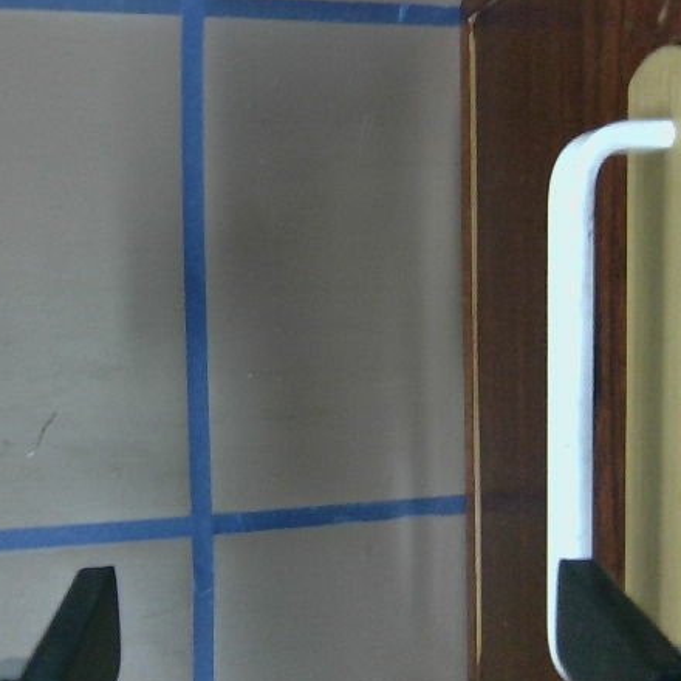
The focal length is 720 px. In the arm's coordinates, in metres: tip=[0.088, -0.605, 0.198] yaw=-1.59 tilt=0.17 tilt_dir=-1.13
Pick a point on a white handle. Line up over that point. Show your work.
White handle: at (576, 167)
Going straight down, the gripper lands at: (246, 428)
Gap right in the picture: about 0.079 m
Gap up in the picture: about 0.098 m
Picture right, in the arm's axes = (cos(yaw), sin(yaw)) = (cos(-1.59), sin(-1.59)) = (-0.019, -1.000)
Picture up, in the arm's axes = (-sin(yaw), cos(yaw)) = (1.000, -0.019)
Move = gap right * picture right + gap up * picture up = 0.079 * (-0.019, -1.000) + 0.098 * (1.000, -0.019) = (0.096, -0.081) m
Target = tip + move = (0.088, -0.605) + (0.096, -0.081) = (0.184, -0.686) m
Length of the move = sqrt(0.096^2 + (-0.081)^2) = 0.126 m
Lined up already (within 0.02 m)? 0.126 >= 0.02, so no
